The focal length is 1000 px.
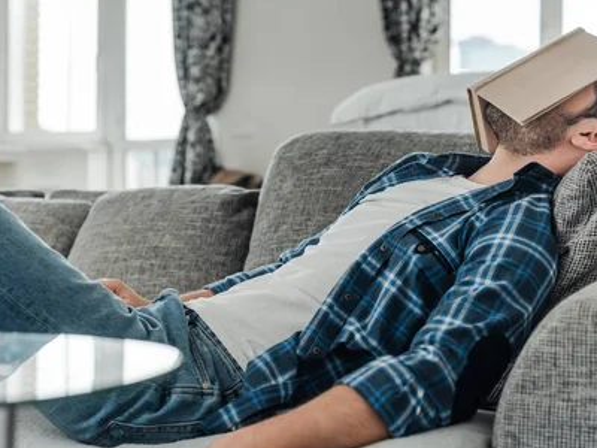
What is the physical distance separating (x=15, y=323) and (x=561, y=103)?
2.58ft

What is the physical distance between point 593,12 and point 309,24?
1.43m

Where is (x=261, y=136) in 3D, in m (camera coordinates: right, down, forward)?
(-0.20, -0.47, 5.39)

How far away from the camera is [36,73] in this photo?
20.4 ft

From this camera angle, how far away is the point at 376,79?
5.02m

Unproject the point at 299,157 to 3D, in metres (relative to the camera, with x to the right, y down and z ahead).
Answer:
(0.00, -0.12, 1.86)

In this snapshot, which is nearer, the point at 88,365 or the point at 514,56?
the point at 88,365

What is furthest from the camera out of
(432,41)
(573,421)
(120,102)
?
(120,102)

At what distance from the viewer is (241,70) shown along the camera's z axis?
543 cm

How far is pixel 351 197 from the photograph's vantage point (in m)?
1.76

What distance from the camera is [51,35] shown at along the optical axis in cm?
620

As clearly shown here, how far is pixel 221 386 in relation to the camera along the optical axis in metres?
1.22

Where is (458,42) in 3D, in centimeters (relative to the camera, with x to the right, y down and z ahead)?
(83, -93, 511)

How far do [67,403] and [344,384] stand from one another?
0.32 metres

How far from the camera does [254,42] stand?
5.39m

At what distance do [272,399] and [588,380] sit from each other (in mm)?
401

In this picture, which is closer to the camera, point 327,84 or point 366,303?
point 366,303

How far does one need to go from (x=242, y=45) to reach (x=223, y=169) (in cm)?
69

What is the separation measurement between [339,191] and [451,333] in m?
0.72

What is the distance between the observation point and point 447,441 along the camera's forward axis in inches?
40.0

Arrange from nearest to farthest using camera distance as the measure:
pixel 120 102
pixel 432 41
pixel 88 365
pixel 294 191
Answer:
pixel 88 365 → pixel 294 191 → pixel 432 41 → pixel 120 102

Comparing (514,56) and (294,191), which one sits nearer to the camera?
(294,191)

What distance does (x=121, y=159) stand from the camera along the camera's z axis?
237 inches
